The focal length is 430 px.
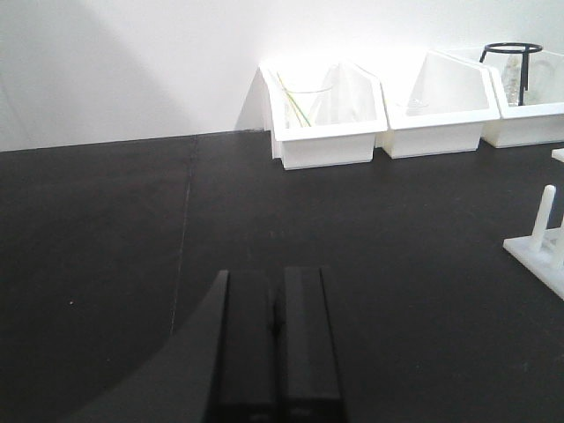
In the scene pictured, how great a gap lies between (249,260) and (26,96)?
1.819 ft

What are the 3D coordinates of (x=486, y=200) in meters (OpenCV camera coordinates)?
(0.254, 0.009, 0.518)

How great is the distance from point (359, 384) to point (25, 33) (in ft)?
2.643

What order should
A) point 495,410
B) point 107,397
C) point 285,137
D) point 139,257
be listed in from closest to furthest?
point 107,397, point 495,410, point 139,257, point 285,137

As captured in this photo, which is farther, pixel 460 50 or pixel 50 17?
pixel 460 50

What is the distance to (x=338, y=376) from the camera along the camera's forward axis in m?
0.076

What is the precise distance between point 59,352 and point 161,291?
0.095 metres

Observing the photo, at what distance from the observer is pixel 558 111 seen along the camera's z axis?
0.613 m

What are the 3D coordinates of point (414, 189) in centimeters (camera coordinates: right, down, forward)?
(18.0, -0.4, 55.1)

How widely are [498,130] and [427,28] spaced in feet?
0.810

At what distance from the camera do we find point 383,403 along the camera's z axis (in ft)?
0.227

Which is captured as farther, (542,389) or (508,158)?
(508,158)

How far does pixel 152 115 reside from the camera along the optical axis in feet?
2.589

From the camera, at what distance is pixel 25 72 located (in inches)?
28.74

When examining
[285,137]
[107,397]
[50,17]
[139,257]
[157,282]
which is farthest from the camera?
[50,17]

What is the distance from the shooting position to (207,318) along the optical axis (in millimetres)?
92

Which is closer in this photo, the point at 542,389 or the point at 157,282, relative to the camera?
the point at 542,389

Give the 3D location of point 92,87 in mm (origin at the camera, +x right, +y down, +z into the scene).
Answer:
(-311, -182, 755)

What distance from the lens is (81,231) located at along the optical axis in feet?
1.672

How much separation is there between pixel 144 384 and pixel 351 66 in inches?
28.00

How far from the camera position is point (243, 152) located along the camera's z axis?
704 mm

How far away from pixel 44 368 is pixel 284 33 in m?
0.617

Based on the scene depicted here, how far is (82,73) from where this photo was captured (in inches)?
29.25
